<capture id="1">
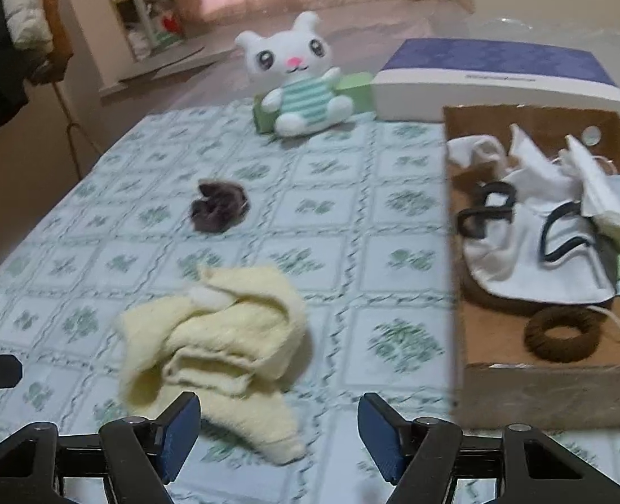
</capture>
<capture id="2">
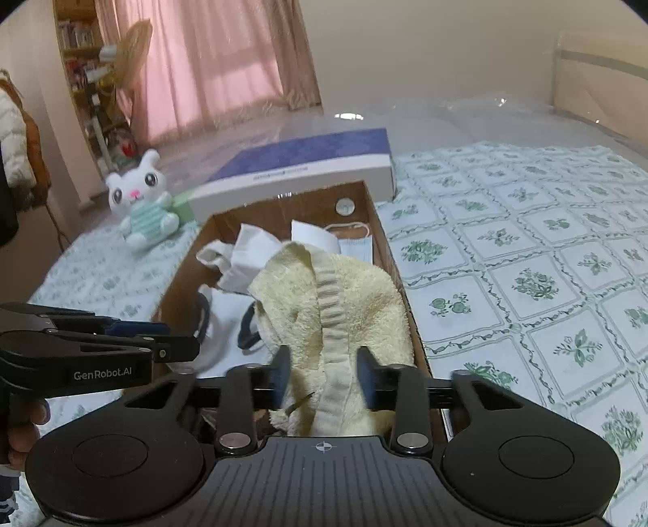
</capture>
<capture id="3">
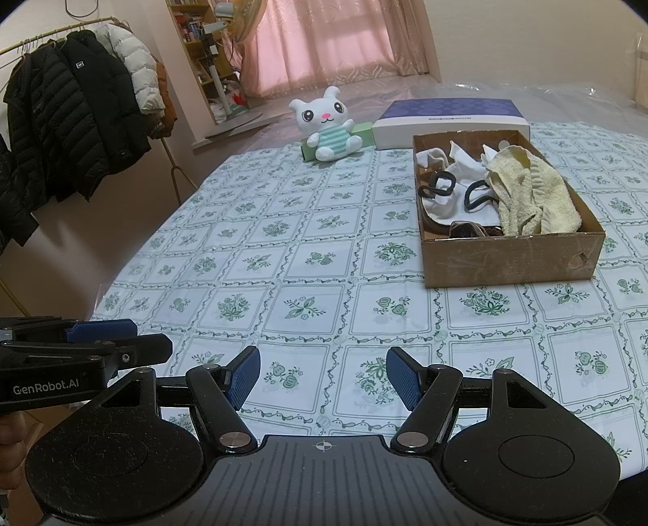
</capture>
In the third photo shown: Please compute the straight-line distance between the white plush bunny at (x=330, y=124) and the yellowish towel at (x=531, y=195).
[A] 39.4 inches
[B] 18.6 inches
[B]
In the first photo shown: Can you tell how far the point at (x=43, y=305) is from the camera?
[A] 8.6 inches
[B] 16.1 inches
[B]
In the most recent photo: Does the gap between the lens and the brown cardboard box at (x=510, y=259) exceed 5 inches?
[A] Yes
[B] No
[A]
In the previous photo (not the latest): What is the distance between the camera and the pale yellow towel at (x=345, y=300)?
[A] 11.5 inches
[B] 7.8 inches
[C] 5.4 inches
[B]
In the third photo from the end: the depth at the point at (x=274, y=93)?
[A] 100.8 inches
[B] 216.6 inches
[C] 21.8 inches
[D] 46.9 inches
[C]
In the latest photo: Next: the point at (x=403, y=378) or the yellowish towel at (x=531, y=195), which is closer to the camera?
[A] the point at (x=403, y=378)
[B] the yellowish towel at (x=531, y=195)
[A]
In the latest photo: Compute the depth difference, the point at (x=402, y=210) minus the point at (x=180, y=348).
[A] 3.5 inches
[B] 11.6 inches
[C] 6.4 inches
[A]
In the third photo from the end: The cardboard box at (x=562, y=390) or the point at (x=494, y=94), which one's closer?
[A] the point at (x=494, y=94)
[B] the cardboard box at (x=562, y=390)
[B]
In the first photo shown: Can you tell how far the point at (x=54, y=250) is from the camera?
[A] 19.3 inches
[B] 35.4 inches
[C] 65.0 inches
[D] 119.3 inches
[A]
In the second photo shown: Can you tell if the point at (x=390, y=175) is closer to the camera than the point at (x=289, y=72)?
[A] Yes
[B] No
[A]
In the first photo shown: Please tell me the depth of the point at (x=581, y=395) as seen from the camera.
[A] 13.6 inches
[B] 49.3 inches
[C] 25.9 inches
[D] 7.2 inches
[D]
